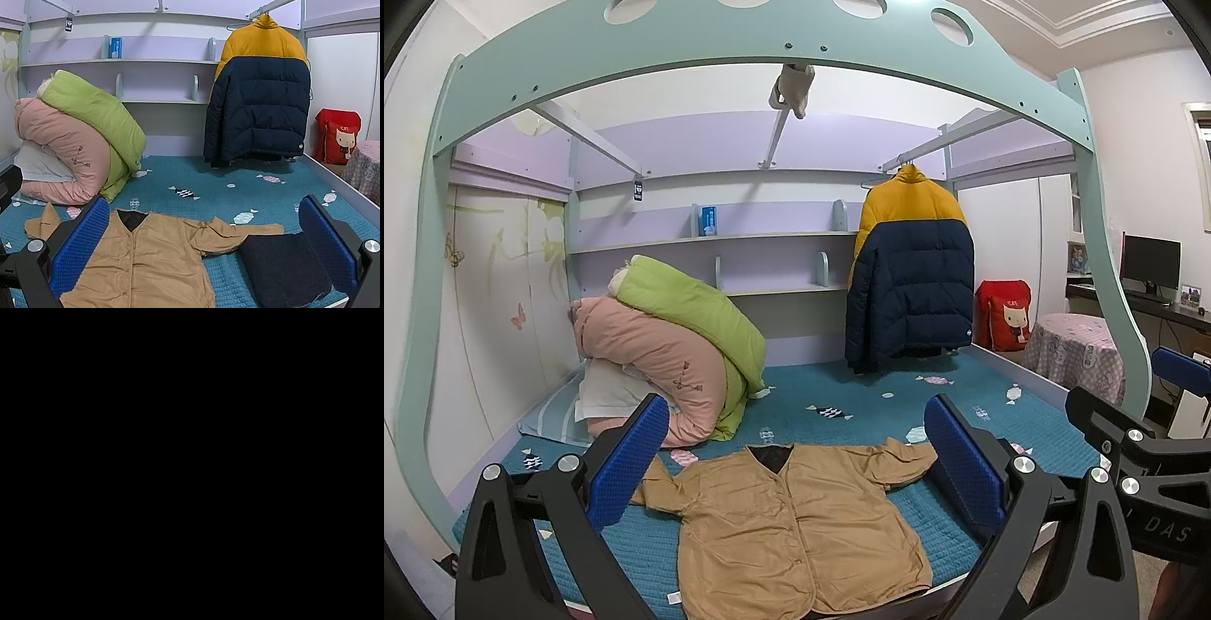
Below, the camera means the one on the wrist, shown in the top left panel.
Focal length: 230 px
- What distance separates the folded dark navy garment at (286,271) from the camera? (Unit: millimetres)
- 598 mm
- Need the farther of the point at (226,203) and the point at (195,244) from the camera.
- the point at (226,203)
- Tell me if the point at (296,249) is farther away than the point at (26,50). (yes/no)
- no
- How far off is the point at (220,185) from whoever took this picture? (Unit: millimetres)
- 1239 mm
- Measure how far the folded dark navy garment at (286,271) and the point at (220,3) are from each other. (Unit: millimetres)
- 1452 mm
